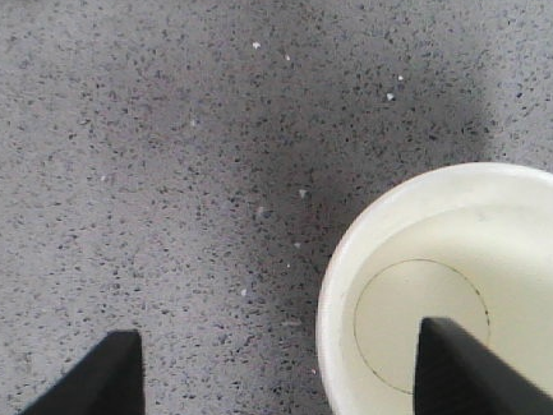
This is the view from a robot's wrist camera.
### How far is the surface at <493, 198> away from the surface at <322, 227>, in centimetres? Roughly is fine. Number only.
12

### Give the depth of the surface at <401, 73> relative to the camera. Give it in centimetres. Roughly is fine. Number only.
30

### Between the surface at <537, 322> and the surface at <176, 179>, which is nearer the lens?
surface at <537, 322>

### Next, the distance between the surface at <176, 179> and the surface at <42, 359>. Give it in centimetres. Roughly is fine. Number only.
10

